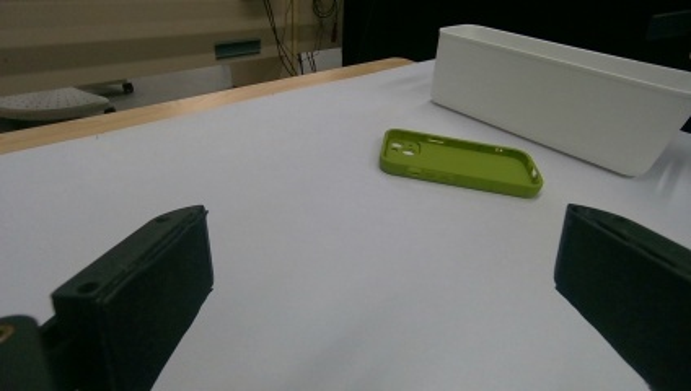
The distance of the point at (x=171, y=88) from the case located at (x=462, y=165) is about 208.9 centimetres.
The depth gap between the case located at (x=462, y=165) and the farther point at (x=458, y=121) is 9.7 centimetres.
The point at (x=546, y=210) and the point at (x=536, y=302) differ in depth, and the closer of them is the point at (x=536, y=302).
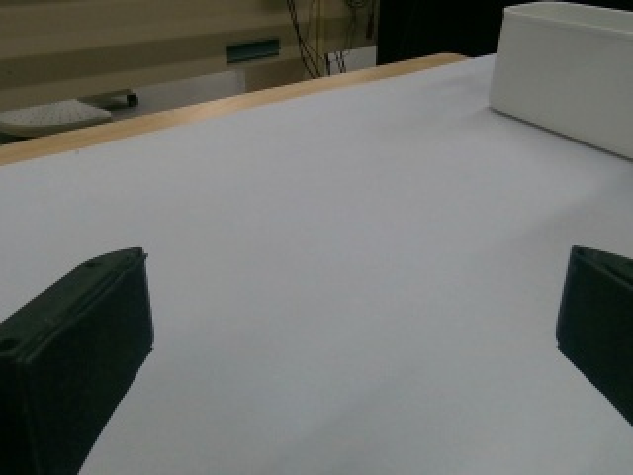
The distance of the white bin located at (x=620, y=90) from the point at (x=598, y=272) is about 36.5 centimetres.
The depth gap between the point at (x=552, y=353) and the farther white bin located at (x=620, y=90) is 14.4 centimetres.
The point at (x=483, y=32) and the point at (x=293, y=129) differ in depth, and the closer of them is the point at (x=293, y=129).
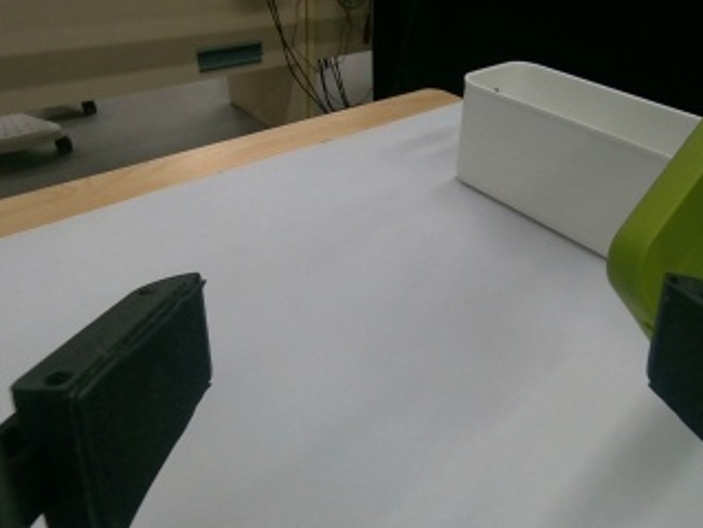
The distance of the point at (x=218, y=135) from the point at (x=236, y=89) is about 30.5 centimetres.
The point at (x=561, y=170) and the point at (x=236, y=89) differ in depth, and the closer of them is the point at (x=561, y=170).
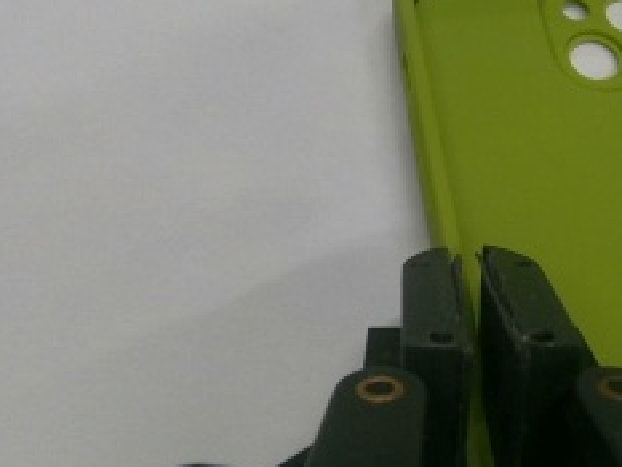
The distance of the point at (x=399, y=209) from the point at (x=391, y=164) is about 1.1 centimetres.
